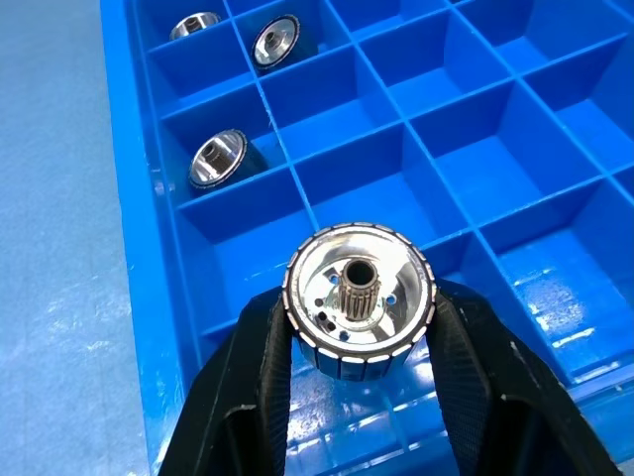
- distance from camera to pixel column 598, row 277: 16.0 centimeters
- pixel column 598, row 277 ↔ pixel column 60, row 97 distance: 35.2 centimeters
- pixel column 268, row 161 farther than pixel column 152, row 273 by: 8.3 centimeters
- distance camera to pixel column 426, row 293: 9.3 centimeters
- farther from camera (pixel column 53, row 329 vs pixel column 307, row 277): pixel column 53, row 329
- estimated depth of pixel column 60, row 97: 28.6 centimeters
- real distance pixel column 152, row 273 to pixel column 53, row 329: 12.0 centimeters
